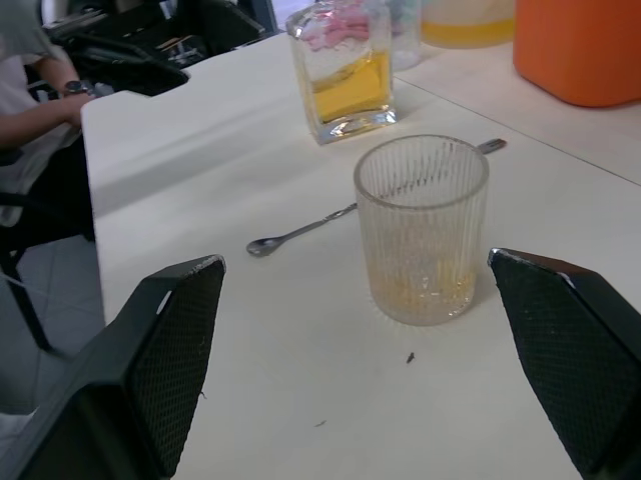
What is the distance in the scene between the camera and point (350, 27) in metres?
0.357

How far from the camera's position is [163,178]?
0.417 metres

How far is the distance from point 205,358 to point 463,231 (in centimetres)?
15.0

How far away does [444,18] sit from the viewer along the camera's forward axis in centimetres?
52.2

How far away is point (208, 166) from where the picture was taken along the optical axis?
0.421 metres

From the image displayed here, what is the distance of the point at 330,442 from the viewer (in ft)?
0.652

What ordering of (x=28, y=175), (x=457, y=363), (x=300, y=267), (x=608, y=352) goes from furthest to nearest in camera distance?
(x=28, y=175)
(x=300, y=267)
(x=457, y=363)
(x=608, y=352)

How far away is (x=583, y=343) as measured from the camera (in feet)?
0.222

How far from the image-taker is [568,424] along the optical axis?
7.3 centimetres

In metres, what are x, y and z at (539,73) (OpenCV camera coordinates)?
(0.226, -0.168, 0.405)

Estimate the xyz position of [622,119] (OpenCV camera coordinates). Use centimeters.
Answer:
(27.8, -10.7, 36.0)

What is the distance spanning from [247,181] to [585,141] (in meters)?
0.310

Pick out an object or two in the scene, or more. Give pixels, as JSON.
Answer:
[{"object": "glass", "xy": [423, 230]}]

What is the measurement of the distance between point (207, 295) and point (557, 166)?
335 millimetres

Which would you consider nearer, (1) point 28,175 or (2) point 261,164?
(2) point 261,164

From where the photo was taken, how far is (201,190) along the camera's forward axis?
388 millimetres

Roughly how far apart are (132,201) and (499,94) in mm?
406
